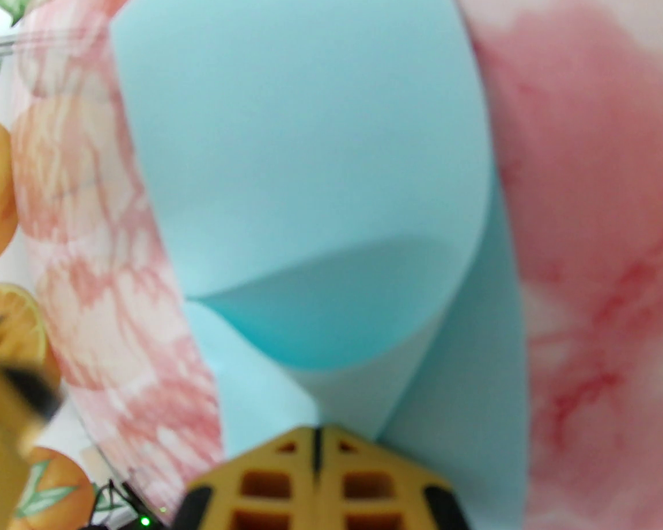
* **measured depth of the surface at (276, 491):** 2.9 in
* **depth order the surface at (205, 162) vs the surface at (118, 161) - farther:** the surface at (118, 161)
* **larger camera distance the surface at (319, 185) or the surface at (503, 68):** the surface at (319, 185)
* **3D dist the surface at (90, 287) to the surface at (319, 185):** 7.5 in
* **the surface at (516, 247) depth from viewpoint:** 2.1 in
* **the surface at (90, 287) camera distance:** 7.8 in
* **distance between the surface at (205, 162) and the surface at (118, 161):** 2.5 in
